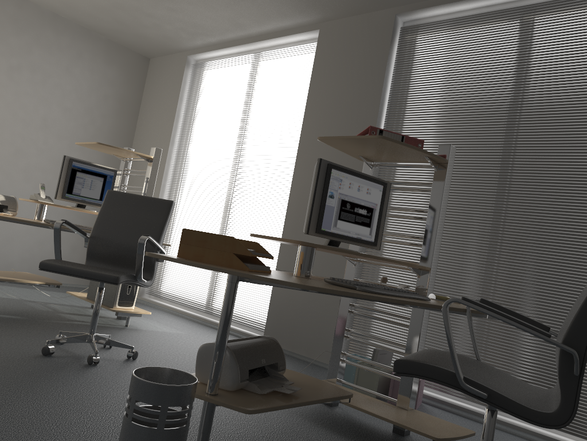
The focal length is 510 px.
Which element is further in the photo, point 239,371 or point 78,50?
point 78,50

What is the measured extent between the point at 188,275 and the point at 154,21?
274 cm

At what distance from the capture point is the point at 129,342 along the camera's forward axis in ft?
12.0

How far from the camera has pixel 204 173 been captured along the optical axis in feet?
18.8

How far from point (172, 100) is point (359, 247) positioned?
153 inches

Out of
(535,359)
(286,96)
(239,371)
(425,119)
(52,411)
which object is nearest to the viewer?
(239,371)

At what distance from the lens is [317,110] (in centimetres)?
456

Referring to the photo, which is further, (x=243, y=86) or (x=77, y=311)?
(x=243, y=86)

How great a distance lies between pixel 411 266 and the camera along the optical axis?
2.60m

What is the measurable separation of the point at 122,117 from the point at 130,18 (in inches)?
52.7

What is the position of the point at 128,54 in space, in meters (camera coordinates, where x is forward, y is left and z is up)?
(6.32, 2.06, 2.06)

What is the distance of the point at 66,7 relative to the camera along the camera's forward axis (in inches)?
213

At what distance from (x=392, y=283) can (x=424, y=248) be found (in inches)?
45.9

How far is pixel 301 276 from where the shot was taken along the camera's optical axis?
7.32ft

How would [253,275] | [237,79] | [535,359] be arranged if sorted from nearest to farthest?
1. [253,275]
2. [535,359]
3. [237,79]

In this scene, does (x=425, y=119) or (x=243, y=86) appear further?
(x=243, y=86)

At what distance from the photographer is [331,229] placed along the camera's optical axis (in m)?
2.52

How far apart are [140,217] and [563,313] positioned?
2764 mm

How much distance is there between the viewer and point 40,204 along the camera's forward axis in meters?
4.08

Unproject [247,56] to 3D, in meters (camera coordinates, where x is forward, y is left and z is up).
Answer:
(5.43, 0.49, 1.75)

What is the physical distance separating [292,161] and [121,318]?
2.12 meters

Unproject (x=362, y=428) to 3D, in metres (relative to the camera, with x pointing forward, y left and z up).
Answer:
(2.67, -0.36, -1.09)

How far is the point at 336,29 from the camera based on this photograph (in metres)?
4.58
